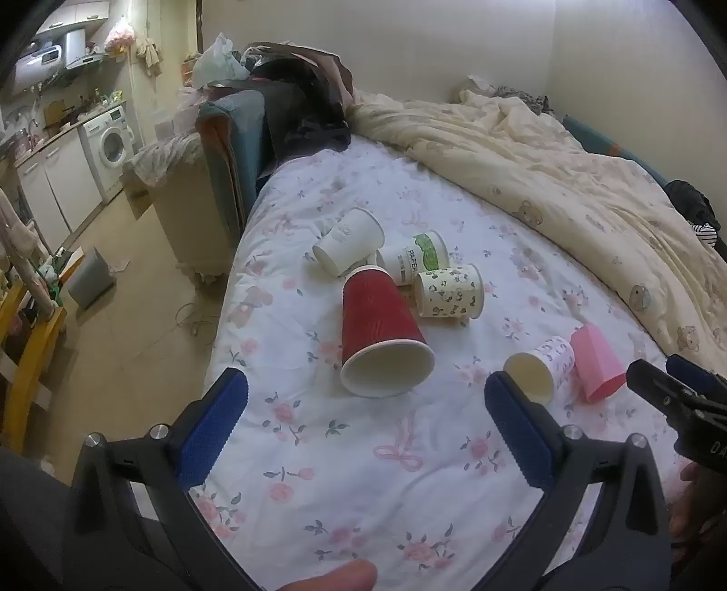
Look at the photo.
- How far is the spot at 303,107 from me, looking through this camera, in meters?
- 0.858 meters
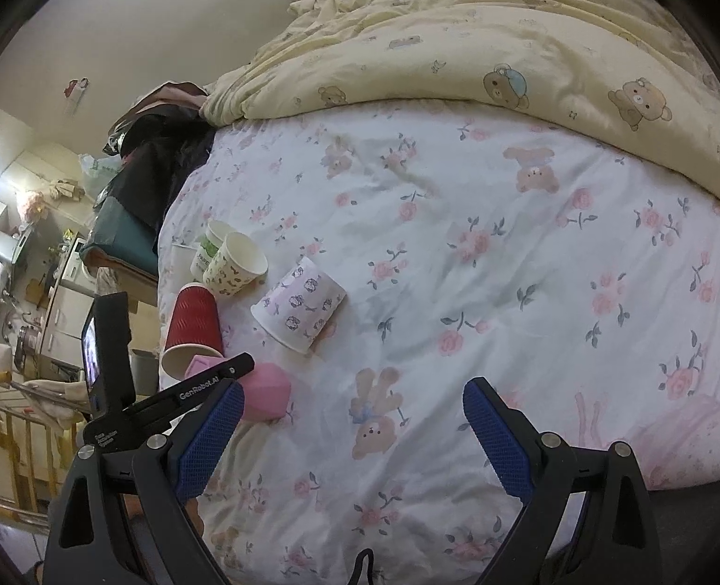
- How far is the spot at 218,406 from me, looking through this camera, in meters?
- 0.090 meters
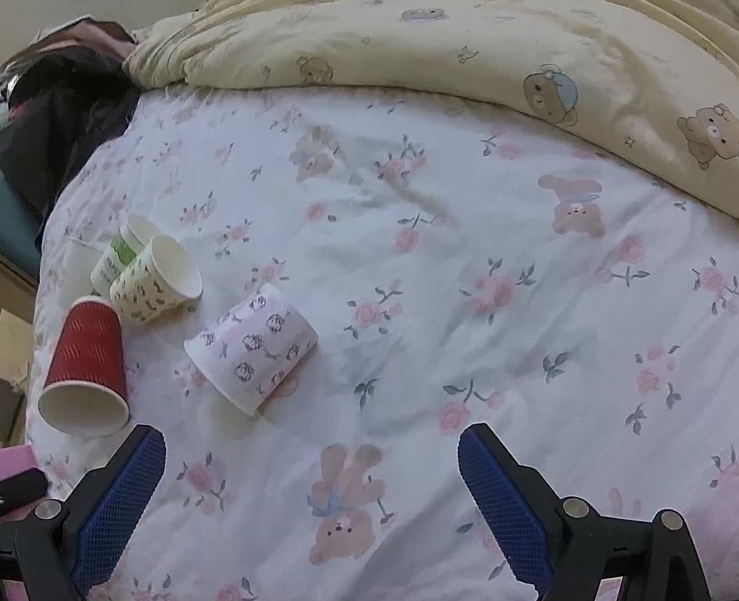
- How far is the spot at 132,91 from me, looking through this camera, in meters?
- 0.797 meters
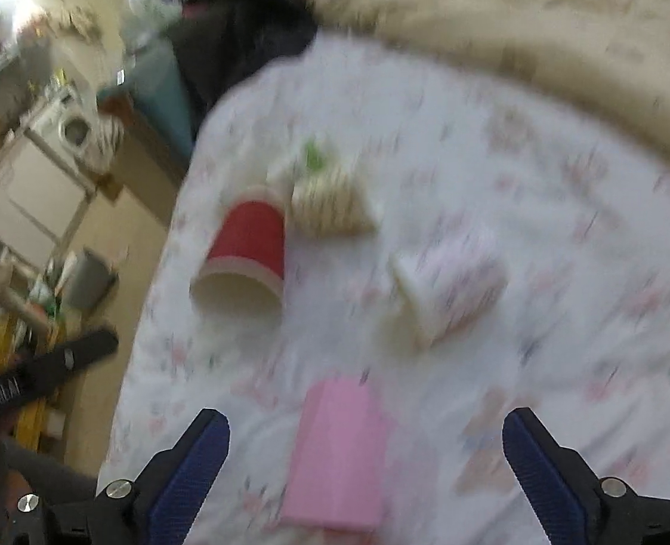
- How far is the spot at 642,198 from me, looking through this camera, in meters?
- 0.257 meters
